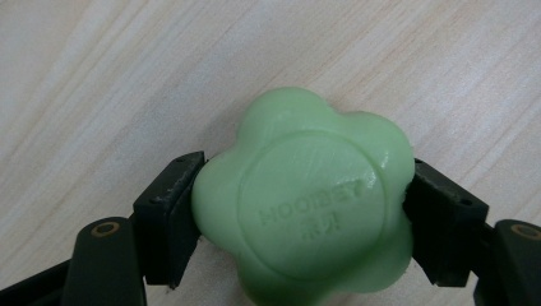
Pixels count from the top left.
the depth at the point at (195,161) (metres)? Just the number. 0.084
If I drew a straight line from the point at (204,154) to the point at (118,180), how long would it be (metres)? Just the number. 0.036
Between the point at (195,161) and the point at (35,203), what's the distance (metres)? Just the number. 0.077
